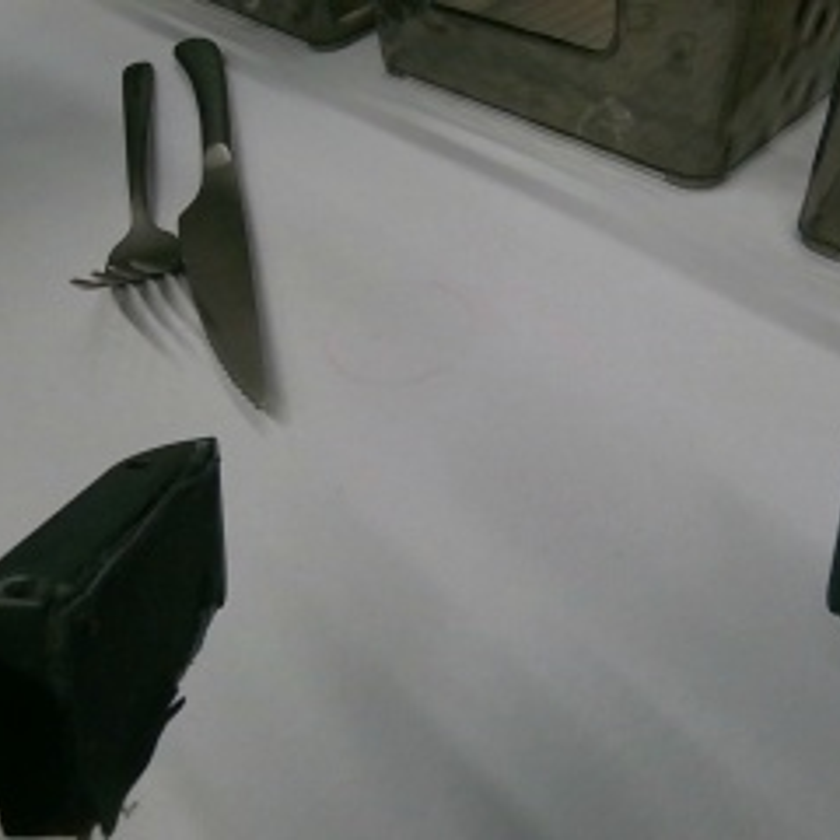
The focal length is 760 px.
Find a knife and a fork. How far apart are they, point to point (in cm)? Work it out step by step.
Knife: at (211, 222), depth ≈ 23.4 cm
Fork: at (145, 257), depth ≈ 22.7 cm
Difference in the image plane ≈ 2.2 cm
Depth difference = 23.4 - 22.7 = 0.7 cm
Straight-line distance = √(difference in the image plane² + depth difference²) = √(2.2² + 0.7²) = 2.3 cm
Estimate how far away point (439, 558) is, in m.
0.153
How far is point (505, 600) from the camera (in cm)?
14.5
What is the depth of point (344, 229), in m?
0.229
